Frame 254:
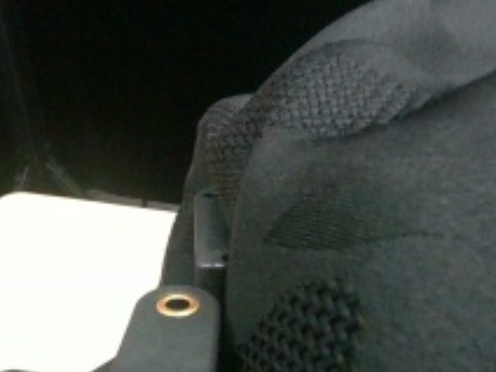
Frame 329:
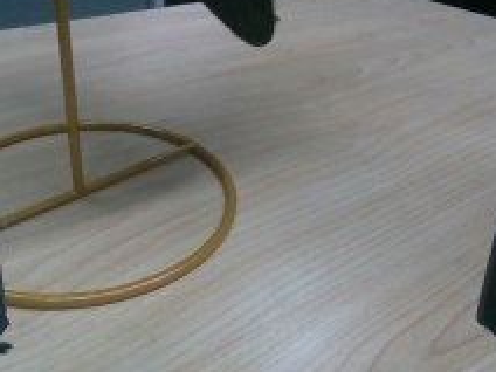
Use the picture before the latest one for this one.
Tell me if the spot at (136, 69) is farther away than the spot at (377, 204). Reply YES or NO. YES
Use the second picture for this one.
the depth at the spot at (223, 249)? The camera sees the spot at (223, 249) at a depth of 23.3 cm.
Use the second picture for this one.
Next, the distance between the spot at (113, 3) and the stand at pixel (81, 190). Measured in 3D, the distance from the spot at (113, 3) to the stand at pixel (81, 190) is 170.5 cm.
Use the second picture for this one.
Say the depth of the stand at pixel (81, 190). Looking through the camera, the stand at pixel (81, 190) is about 25.2 cm away.
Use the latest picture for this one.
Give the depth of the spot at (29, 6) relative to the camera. The range from the camera to the spot at (29, 6) is 161.2 cm.
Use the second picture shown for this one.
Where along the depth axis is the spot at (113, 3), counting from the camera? The camera is separated from the spot at (113, 3) by 178.0 cm.
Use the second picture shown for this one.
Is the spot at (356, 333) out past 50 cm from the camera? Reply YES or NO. NO
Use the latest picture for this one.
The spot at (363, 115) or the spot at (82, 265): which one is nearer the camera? Of the spot at (363, 115) and the spot at (82, 265), the one in front from the camera's view is the spot at (82, 265).
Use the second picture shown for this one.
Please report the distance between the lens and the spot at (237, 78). The spot at (237, 78) appears at a camera distance of 41.6 cm.
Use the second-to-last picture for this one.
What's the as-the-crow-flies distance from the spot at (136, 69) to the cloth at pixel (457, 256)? The distance of the spot at (136, 69) from the cloth at pixel (457, 256) is about 104.8 cm.
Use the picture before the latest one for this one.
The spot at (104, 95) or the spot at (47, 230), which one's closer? Comparing the spot at (47, 230) and the spot at (104, 95), the smaller distance from the camera belongs to the spot at (47, 230).
